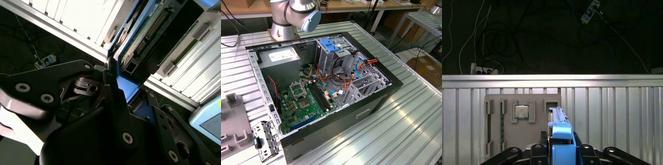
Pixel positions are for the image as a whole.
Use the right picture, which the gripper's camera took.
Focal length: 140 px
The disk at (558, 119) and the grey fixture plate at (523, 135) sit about 9 inches from each other.
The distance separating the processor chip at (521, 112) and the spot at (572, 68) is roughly 36 inches.
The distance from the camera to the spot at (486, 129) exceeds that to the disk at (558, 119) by 7 inches.
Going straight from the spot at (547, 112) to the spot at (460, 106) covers 9 inches.
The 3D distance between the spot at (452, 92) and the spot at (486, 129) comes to 6 inches.
